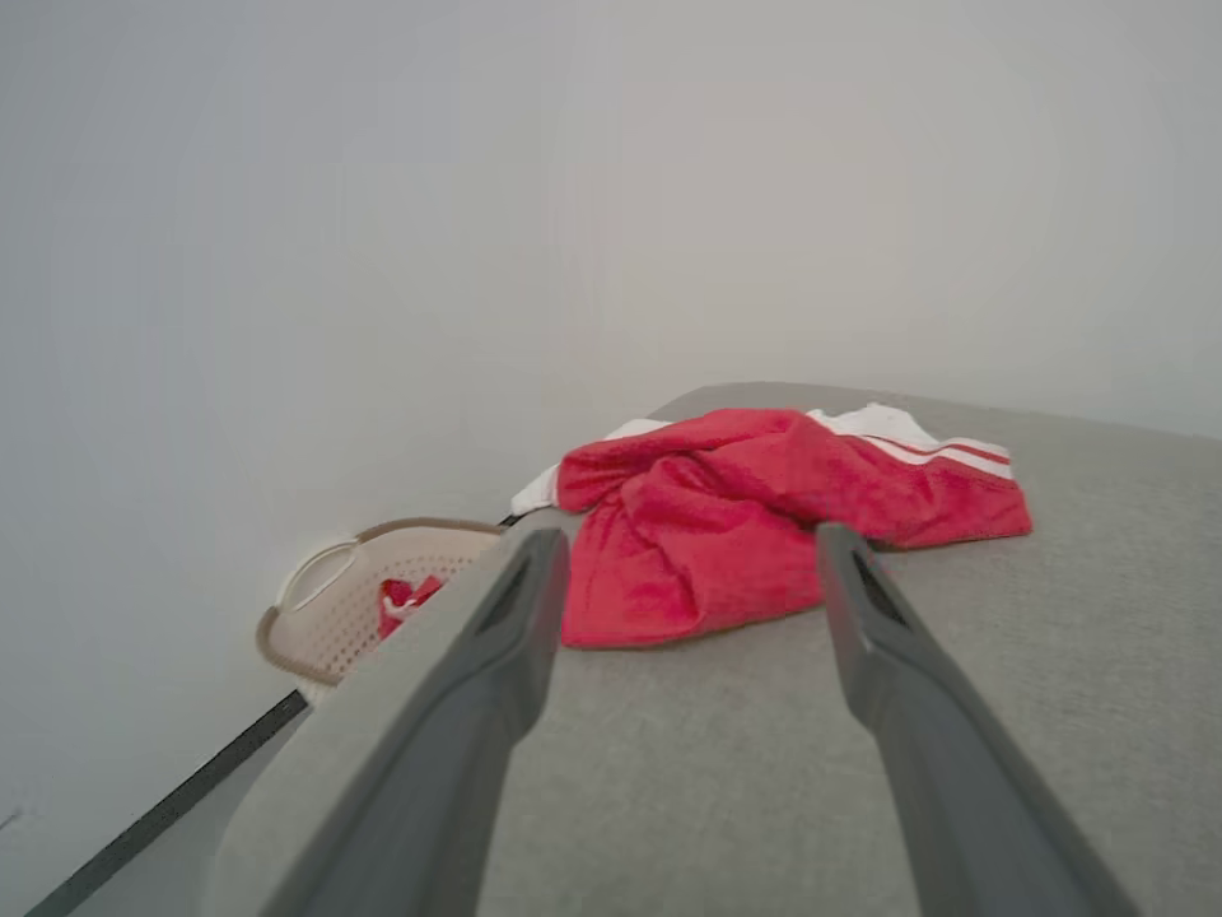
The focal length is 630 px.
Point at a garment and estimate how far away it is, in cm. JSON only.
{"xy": [717, 497], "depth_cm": 32.5}
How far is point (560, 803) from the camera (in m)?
0.236
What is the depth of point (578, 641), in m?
0.294
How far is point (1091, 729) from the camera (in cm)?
23.5
